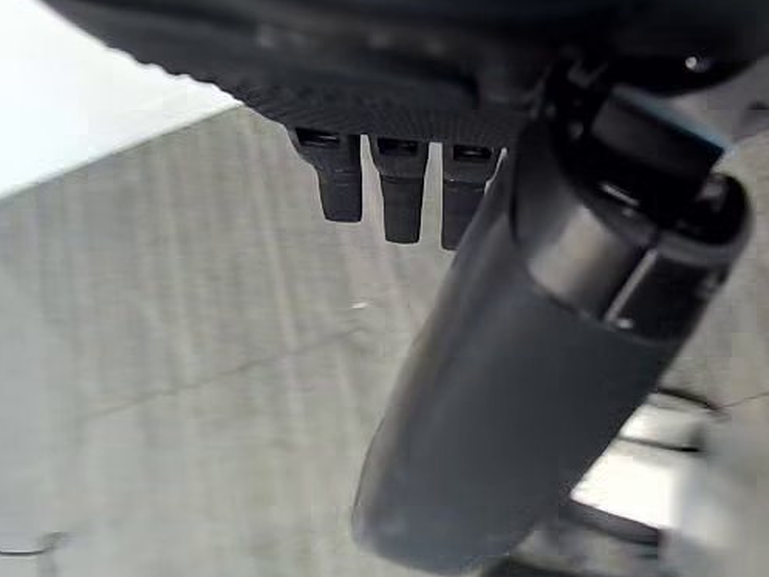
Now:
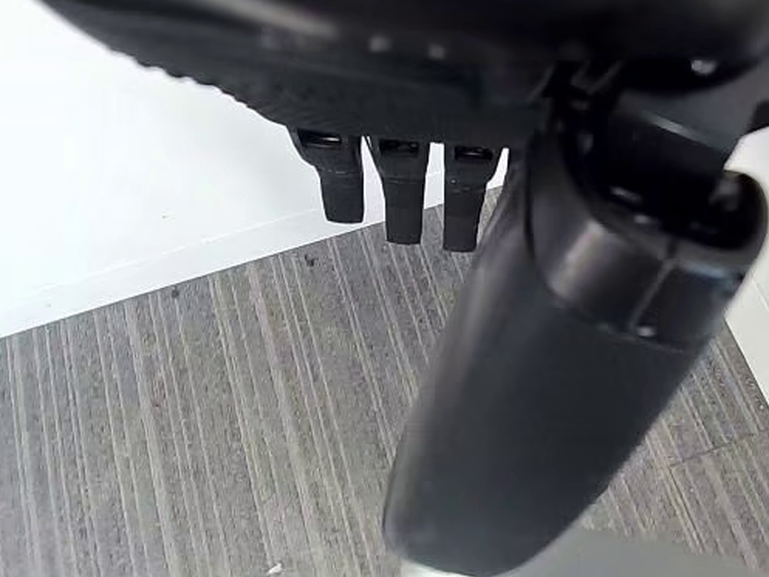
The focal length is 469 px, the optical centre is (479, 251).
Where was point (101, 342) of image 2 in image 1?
[235, 133]
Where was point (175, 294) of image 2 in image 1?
hidden
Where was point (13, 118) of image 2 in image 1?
out of view
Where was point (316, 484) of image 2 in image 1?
hidden
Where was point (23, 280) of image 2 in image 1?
hidden
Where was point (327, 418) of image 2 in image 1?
hidden
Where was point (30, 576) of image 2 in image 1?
[197, 305]
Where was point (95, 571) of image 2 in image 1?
[245, 300]
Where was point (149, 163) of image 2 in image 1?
out of view
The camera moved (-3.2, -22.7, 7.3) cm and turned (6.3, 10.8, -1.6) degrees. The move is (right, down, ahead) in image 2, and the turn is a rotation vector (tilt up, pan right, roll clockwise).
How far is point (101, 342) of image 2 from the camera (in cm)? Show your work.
Same point in image 1: (235, 133)
Lens distortion: small
With the camera's turn undone = (235, 133) rotated by (-6.3, -10.8, 1.6) degrees = (120, 167)
Parallax in y = 167 − 342 = -175 px
Pixels from centre = 167 − 251 = -84 px
Depth = (focal length × move down − pixels from centre × move ahead) ÷ parallax = (469 × (-22.7) − (-84) × 7.3) ÷ (-175) = (-10646.3 − (-613.2)) ÷ (-175) = -10033.1 ÷ (-175) = 57.3 cm
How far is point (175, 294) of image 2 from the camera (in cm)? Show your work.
Same point in image 1: hidden, so can't triangulate
Depth by eye ≈ 59.5 cm
